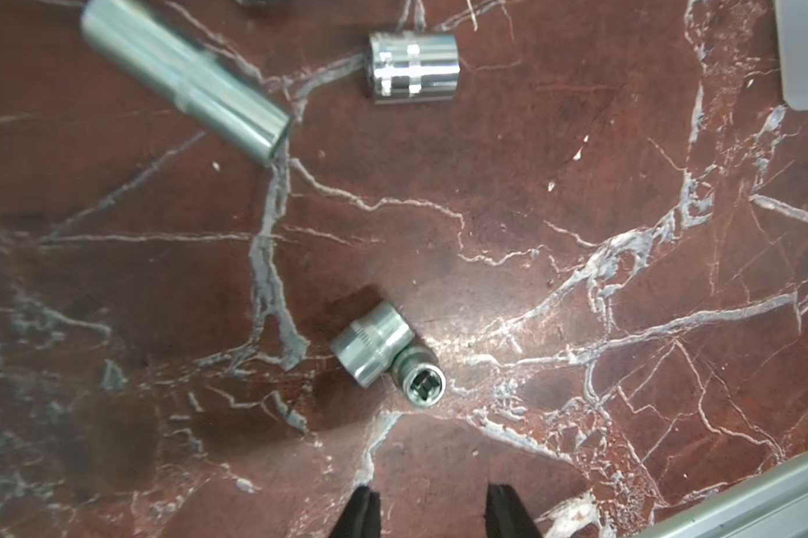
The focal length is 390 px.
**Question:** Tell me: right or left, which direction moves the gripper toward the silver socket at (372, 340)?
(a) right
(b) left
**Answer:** (b)

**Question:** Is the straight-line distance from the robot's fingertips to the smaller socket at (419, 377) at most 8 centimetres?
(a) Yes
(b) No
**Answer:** (a)

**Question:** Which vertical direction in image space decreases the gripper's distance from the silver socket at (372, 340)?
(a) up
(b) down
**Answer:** (a)

